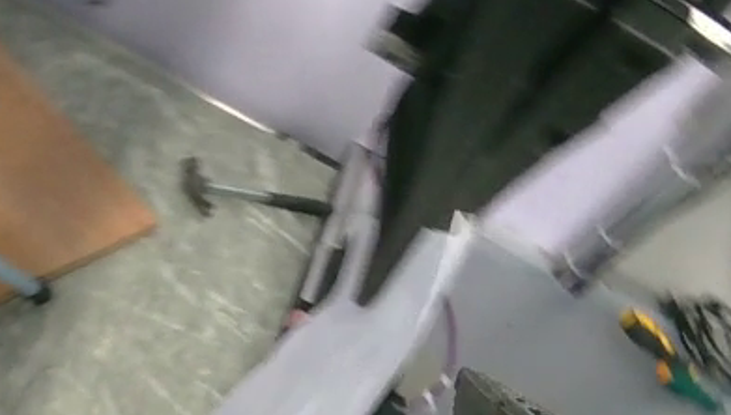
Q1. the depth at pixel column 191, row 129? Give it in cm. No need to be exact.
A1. Approximately 84 centimeters

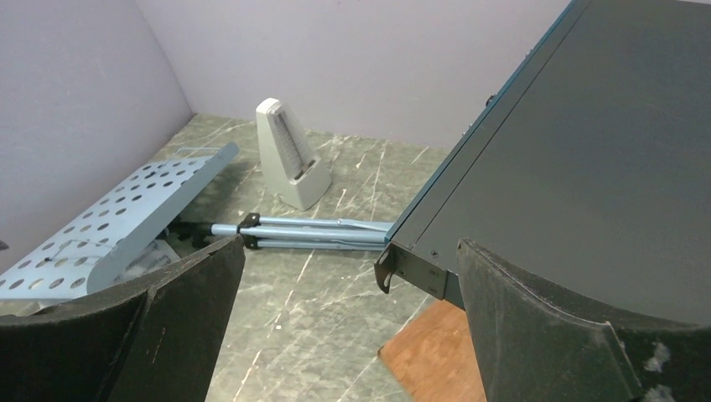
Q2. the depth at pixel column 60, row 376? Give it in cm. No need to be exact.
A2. Approximately 6 centimeters

